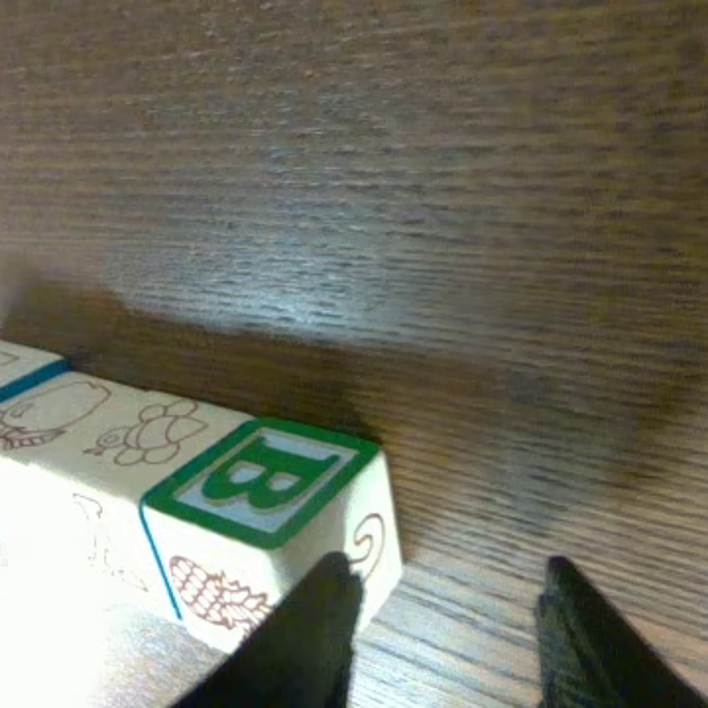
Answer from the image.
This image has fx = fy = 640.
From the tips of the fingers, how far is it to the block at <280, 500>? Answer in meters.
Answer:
0.029 m.
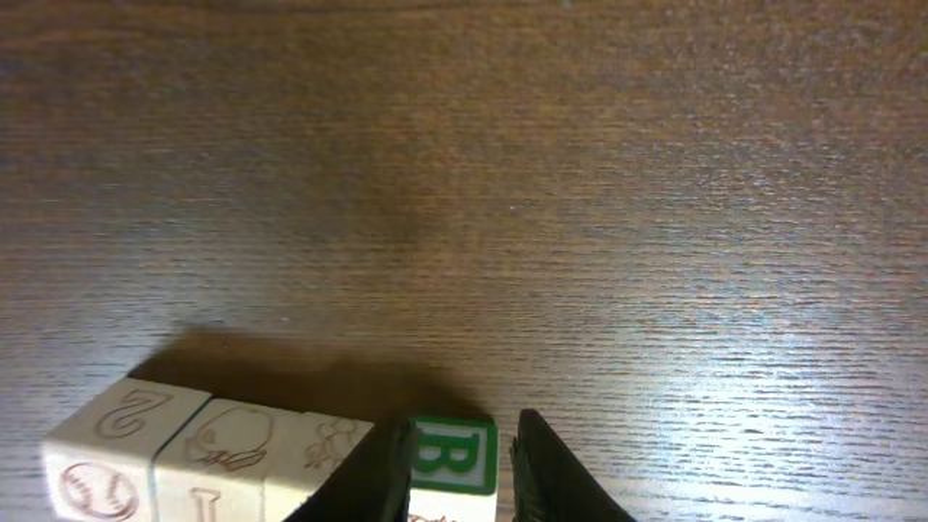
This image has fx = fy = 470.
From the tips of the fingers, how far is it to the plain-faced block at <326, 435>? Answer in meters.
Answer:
0.061 m.
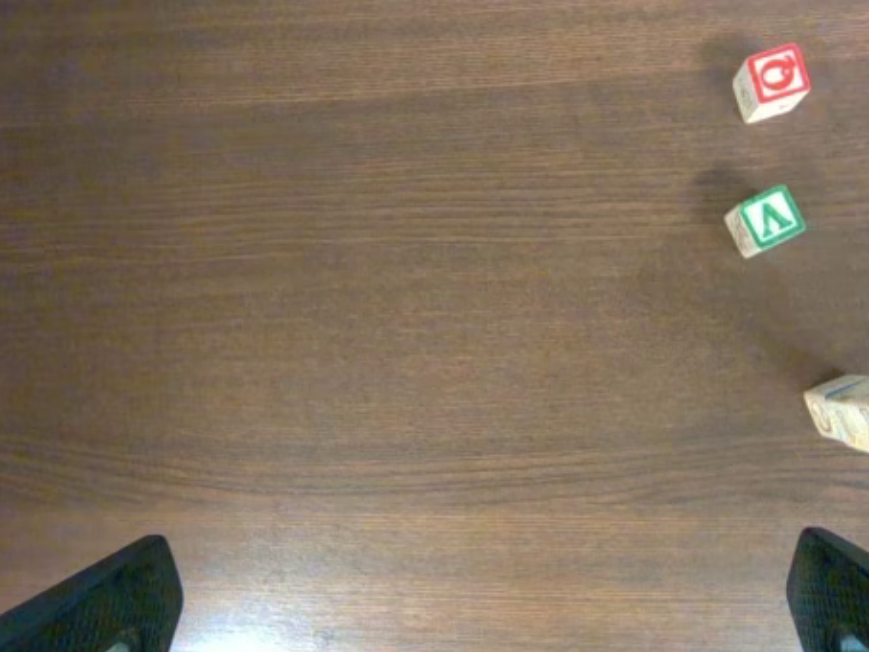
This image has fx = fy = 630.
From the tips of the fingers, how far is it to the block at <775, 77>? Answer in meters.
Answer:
0.367 m.
